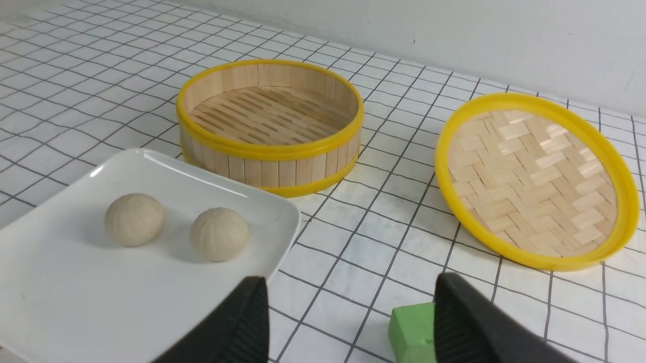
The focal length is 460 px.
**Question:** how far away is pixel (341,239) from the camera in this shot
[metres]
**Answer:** 0.463 metres.

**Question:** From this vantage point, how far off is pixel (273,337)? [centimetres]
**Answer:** 37.0 centimetres.

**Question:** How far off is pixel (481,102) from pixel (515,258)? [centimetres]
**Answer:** 18.9 centimetres.

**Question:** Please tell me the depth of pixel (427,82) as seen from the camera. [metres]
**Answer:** 0.771 metres.

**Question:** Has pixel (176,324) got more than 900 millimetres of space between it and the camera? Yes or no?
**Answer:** No.

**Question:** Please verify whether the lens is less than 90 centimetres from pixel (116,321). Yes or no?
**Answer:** Yes.

